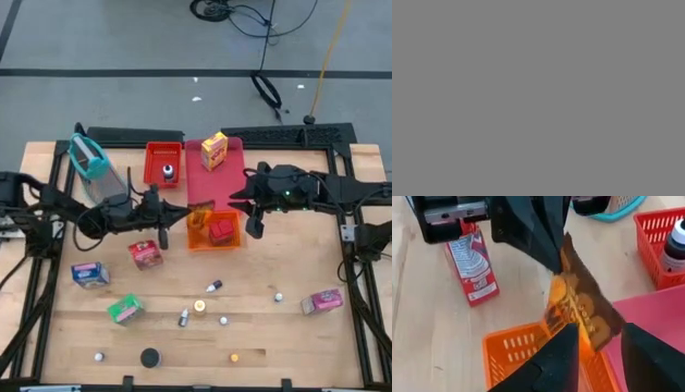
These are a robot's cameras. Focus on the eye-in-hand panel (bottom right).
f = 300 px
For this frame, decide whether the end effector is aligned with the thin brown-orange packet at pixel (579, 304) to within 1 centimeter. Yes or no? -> No
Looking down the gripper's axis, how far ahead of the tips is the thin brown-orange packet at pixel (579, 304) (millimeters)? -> ~88 millimeters
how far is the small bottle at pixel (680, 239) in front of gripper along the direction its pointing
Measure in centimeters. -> ~23.3 centimeters
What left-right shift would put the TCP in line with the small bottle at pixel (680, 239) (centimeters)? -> Right: 11.3 centimeters
